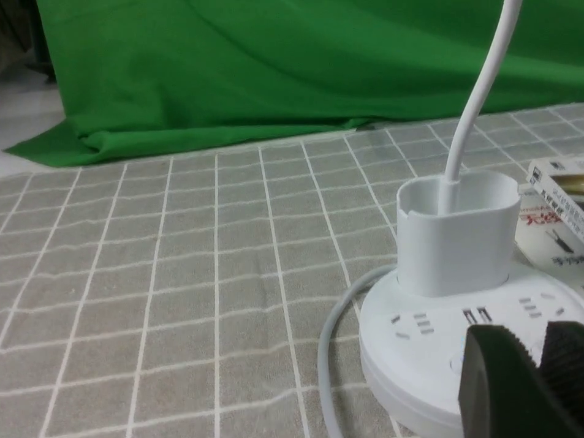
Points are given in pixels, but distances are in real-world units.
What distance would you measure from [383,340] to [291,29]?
0.406m

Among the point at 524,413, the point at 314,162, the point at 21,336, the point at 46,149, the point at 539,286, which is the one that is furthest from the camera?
the point at 46,149

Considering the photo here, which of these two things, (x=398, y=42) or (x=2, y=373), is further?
(x=398, y=42)

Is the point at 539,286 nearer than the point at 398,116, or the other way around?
the point at 539,286

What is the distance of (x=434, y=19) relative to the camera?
603mm

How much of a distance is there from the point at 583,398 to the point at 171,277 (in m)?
0.362

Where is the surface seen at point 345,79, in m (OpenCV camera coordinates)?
(0.061, -0.158, 0.629)

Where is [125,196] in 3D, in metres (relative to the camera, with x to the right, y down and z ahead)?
(-0.163, -0.022, 0.552)

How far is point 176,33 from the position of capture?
0.613m

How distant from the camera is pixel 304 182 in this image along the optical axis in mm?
537

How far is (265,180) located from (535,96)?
33.1 cm

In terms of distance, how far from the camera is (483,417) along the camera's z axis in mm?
97

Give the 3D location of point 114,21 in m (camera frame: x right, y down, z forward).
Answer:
(-0.190, -0.212, 0.608)

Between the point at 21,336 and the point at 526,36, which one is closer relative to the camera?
the point at 21,336

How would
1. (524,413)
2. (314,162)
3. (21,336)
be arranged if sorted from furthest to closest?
(314,162) → (21,336) → (524,413)

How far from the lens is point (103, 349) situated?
367 mm

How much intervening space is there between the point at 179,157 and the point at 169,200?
0.099 meters

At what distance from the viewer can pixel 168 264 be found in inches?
17.43

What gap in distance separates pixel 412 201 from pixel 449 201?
21mm

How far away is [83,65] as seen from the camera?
0.631 meters

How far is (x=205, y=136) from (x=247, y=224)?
19.5cm

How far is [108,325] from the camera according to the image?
386 millimetres

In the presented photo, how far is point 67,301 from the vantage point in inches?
16.33
